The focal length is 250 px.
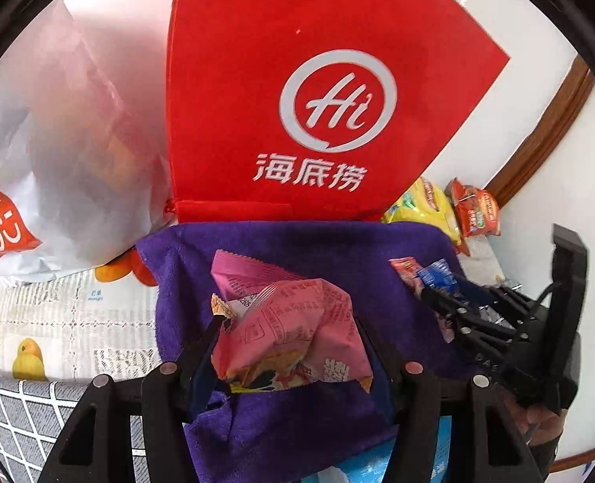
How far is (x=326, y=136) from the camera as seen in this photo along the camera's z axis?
0.554 ft

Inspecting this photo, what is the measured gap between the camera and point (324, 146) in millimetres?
176

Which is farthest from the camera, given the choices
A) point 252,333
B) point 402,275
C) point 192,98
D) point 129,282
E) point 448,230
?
point 448,230

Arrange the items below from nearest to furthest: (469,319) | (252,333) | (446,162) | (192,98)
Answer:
(252,333) → (192,98) → (469,319) → (446,162)

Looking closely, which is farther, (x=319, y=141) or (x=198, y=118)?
(x=319, y=141)

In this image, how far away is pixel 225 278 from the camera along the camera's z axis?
15.0 cm

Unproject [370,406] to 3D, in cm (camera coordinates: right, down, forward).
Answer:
(6.7, 14.7, 17.5)

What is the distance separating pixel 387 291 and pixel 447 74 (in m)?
0.225

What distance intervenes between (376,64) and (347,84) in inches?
0.97

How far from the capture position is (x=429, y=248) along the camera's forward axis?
0.965ft

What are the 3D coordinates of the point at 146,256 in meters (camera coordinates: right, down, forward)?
(-0.120, 0.010, 0.167)

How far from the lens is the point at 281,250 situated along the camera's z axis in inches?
9.26

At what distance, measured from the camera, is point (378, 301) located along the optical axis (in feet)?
0.808

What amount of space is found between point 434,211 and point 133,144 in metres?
0.386

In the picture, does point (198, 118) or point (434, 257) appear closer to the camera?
point (198, 118)

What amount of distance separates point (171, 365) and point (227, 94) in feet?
0.467

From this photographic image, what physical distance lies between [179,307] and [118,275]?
86 millimetres

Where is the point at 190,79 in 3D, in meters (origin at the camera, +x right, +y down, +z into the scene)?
(-0.059, -0.093, 0.107)

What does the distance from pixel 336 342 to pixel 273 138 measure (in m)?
0.137

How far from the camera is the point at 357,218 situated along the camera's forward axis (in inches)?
10.17

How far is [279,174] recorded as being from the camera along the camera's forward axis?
19.1cm

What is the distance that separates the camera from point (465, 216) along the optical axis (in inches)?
15.99

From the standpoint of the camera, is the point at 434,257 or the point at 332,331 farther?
the point at 434,257
